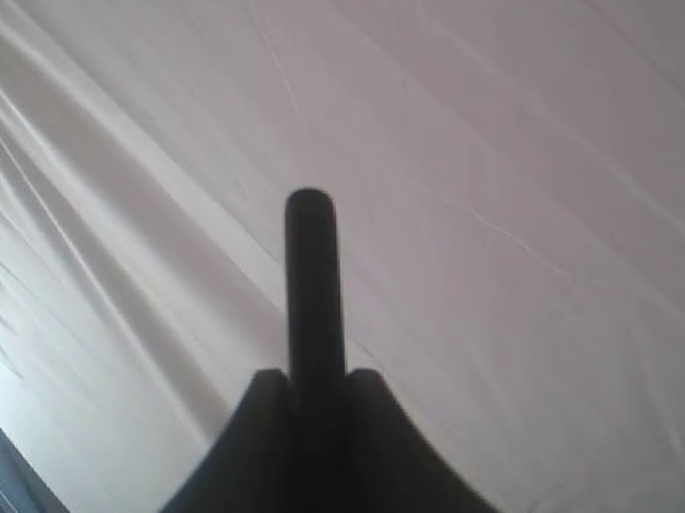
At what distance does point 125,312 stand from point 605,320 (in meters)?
0.743

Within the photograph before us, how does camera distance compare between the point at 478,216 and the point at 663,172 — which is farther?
the point at 478,216

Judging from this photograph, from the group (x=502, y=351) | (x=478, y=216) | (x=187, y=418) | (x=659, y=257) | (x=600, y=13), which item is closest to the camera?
(x=600, y=13)

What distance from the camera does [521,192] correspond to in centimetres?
48.7

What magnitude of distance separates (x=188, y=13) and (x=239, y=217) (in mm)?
204

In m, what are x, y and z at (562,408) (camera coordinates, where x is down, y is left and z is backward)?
(0.115, -0.166, -0.564)

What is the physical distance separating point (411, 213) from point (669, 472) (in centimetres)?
25.6

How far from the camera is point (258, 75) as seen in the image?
594 millimetres

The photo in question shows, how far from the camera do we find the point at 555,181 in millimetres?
467

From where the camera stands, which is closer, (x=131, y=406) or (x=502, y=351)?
(x=502, y=351)

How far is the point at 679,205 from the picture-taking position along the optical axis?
0.425 m

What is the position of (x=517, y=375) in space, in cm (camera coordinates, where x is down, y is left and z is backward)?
(9.3, -13.6, -57.8)

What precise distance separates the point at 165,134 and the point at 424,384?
0.359m

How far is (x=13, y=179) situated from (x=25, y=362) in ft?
2.114

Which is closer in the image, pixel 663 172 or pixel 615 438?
pixel 663 172

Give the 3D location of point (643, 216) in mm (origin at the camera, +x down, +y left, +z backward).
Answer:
(-24, -178, -442)

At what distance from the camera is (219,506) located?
79mm

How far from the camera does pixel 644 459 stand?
53.9cm

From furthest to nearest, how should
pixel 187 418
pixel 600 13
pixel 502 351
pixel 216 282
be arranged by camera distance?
pixel 187 418 > pixel 216 282 > pixel 502 351 > pixel 600 13

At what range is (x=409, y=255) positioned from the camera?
587 mm

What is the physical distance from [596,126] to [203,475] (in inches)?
15.54

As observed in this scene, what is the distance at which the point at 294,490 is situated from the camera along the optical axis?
8.2cm

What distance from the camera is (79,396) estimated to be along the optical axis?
1.426m
